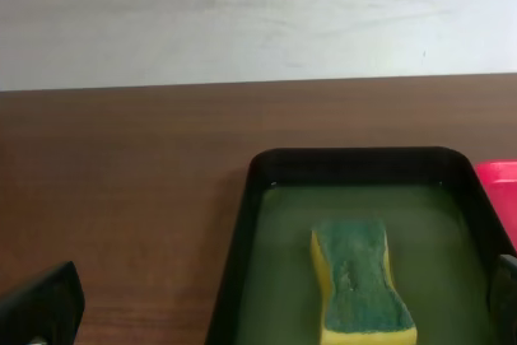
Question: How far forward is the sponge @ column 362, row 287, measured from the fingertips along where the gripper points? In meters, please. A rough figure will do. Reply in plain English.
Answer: Only counting the approach direction, the sponge @ column 362, row 287 is forward of the fingertip plane by 0.12 meters.

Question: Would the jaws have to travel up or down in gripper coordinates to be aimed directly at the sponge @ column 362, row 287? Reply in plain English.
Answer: In the end effector's frame, pointing straight at the sponge @ column 362, row 287 requires the gripper to move down.

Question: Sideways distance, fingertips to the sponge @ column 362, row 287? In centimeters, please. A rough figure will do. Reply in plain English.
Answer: To be in line with the sponge @ column 362, row 287, the fingertips should slide 5 centimeters right.

